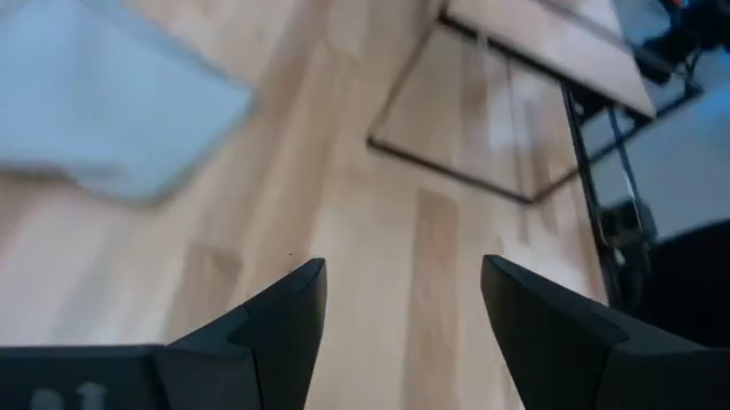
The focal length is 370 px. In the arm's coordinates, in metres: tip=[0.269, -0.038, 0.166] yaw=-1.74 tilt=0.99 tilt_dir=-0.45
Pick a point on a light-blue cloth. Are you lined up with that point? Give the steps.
Light-blue cloth: at (120, 108)
Where the gripper would land, going straight down: (283, 369)
Offset right in the picture: about -0.147 m
Offset up in the picture: about 0.169 m
Picture right, in the arm's axes = (cos(yaw), sin(yaw)) = (cos(-1.74), sin(-1.74)) = (-0.168, -0.986)
Picture up, in the arm's axes = (-sin(yaw), cos(yaw)) = (0.986, -0.168)
Move = offset right * picture right + offset up * picture up = -0.147 * (-0.168, -0.986) + 0.169 * (0.986, -0.168) = (0.191, 0.117) m
Target = tip + move = (0.269, -0.038) + (0.191, 0.117) = (0.460, 0.079) m
Distance to move = sqrt(0.191^2 + 0.117^2) = 0.224 m
Lined up (within 0.02 m)? 0.224 >= 0.02, so no
